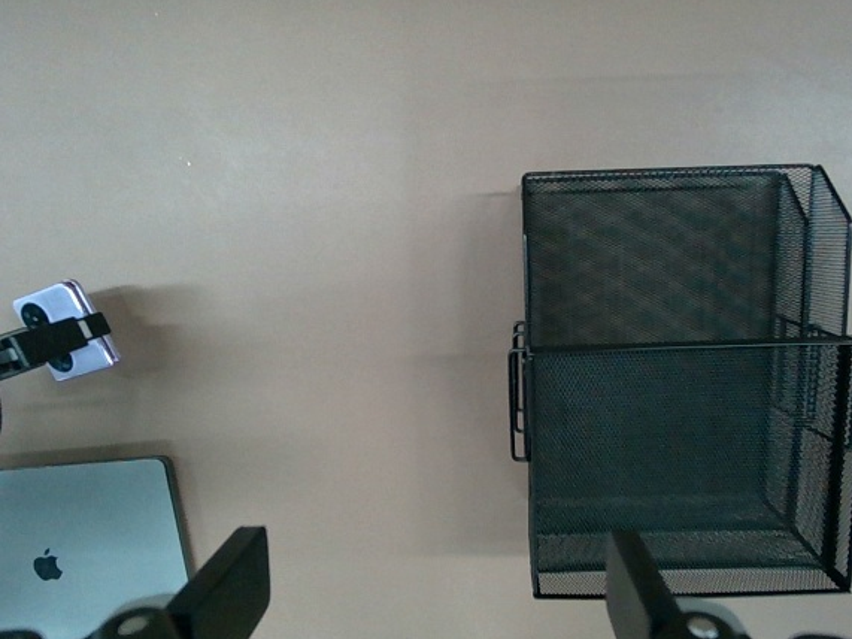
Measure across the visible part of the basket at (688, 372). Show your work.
True span ≈ 36.8 cm
Edge pixels: (683, 170), (696, 595)
Apparent span = √((696 − 683)² + (595 − 170)²) = 425 px
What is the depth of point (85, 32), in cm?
53.7
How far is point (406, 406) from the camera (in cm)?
58.8
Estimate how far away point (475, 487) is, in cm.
60.0
